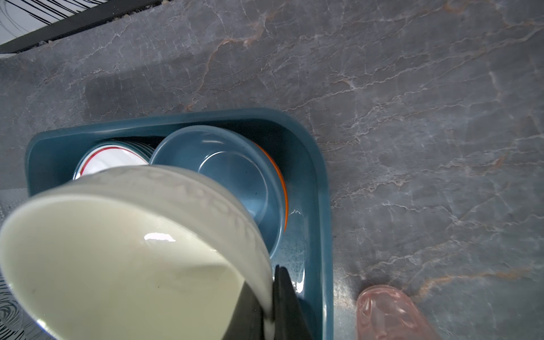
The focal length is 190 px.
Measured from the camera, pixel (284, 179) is 20 cm away.
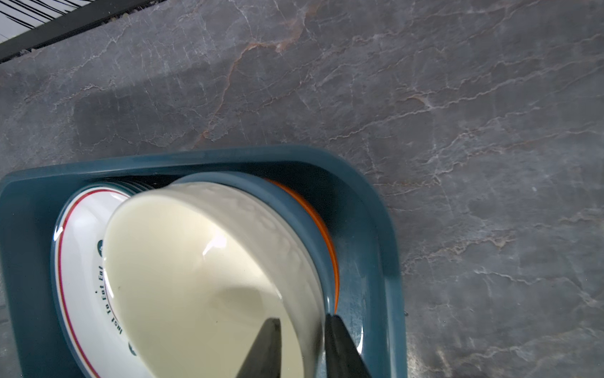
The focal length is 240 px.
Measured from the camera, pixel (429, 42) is 16 cm away.
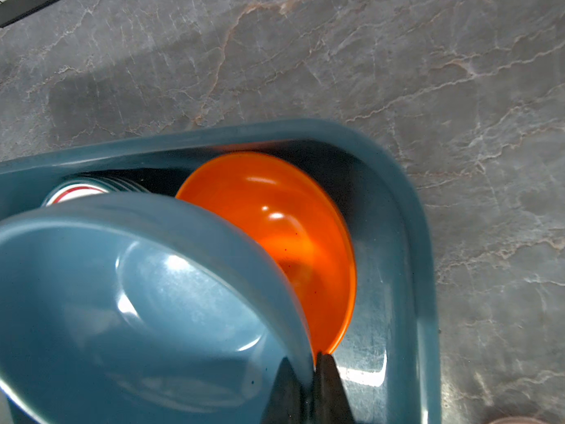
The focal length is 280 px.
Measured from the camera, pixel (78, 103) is 28 cm away.
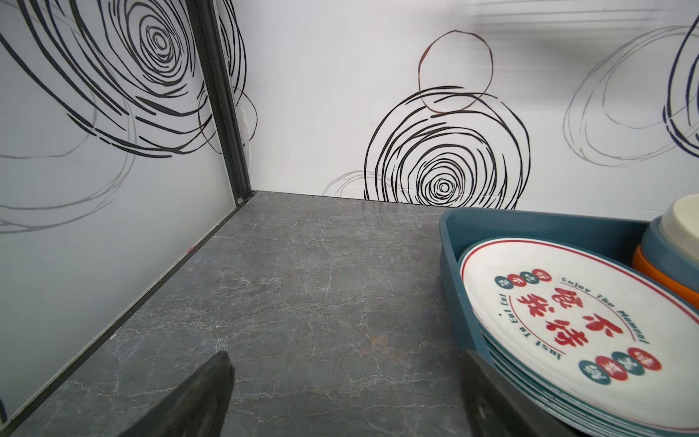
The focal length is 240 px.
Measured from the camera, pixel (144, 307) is 27 cm away.
